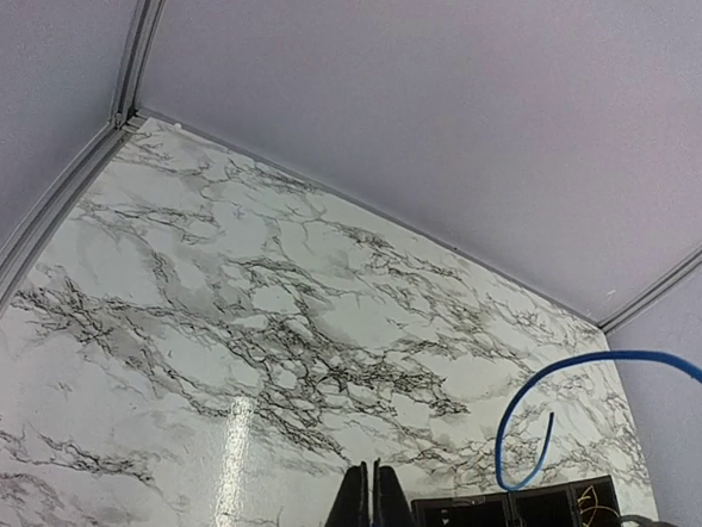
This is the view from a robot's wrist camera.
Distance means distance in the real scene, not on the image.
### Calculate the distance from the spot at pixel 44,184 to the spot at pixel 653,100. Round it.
Around 91 centimetres.

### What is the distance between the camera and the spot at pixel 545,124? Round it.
About 56 centimetres.

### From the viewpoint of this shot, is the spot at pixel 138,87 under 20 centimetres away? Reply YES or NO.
NO

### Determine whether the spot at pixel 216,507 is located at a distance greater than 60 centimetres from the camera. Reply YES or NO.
NO

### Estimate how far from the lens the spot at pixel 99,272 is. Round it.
Approximately 36 centimetres.

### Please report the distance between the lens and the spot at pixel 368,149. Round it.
I'd estimate 62 centimetres.

